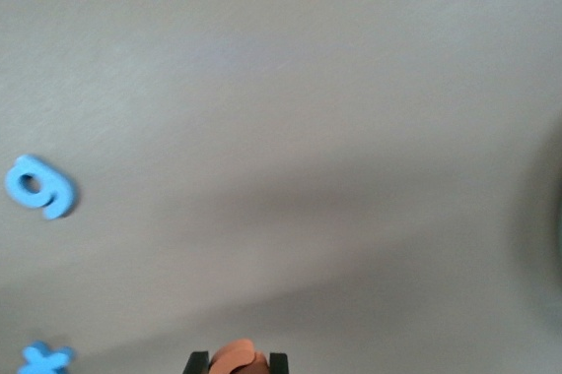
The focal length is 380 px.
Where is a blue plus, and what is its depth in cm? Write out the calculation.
Position in the image: (47, 364)
Opposite edges: (24, 357), (65, 369)
Apparent span = sqrt((65 - 24)^2 + (369 - 357)^2) = 43 px
Actual span ≈ 2.4 cm
Depth = focal length * actual span / apparent span = 380 * 2.4 / 43 = 21.2 cm
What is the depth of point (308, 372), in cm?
25.3
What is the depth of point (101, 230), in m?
0.217
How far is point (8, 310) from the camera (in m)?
0.222
